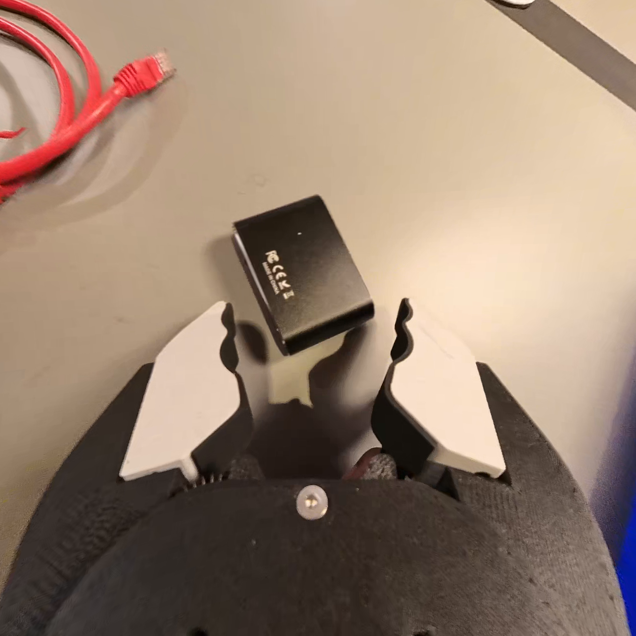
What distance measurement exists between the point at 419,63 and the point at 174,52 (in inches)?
6.73

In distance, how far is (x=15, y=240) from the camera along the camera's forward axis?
141 millimetres

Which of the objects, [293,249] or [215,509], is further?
[293,249]

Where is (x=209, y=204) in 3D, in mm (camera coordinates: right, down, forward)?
(-64, -67, 158)

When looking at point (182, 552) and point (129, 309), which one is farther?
point (129, 309)

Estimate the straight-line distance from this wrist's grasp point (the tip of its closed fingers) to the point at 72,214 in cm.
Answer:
14.3

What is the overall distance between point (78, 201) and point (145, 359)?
97 mm

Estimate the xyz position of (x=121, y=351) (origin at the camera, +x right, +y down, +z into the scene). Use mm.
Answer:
(-102, 17, 138)

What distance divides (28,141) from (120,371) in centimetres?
14.2

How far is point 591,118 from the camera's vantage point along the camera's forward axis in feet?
0.69

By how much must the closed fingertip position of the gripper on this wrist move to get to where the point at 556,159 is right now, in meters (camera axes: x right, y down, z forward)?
(0.178, -0.109, 0.054)

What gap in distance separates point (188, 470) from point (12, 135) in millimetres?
183

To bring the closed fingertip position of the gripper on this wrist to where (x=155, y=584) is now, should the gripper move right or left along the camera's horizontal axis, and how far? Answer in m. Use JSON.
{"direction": "left", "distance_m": 0.024}

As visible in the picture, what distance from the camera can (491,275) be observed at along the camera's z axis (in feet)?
0.57

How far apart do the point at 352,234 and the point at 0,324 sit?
0.19 meters

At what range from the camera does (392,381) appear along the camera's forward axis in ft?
0.26

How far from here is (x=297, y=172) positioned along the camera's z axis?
6.67 inches

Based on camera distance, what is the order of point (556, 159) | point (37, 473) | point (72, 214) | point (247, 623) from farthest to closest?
point (556, 159) → point (72, 214) → point (37, 473) → point (247, 623)

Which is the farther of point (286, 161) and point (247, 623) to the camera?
point (286, 161)

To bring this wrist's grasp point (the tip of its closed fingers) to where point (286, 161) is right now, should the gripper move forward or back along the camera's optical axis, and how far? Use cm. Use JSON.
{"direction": "forward", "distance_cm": 2.6}

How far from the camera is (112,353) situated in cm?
13.7

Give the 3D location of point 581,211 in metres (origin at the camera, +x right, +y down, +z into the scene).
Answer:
(0.190, -0.077, 0.192)

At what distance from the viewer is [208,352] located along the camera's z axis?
0.09m

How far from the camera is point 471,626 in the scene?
3.7cm

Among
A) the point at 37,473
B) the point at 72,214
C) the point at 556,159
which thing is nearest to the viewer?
the point at 37,473

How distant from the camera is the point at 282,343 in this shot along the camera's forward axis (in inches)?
4.90
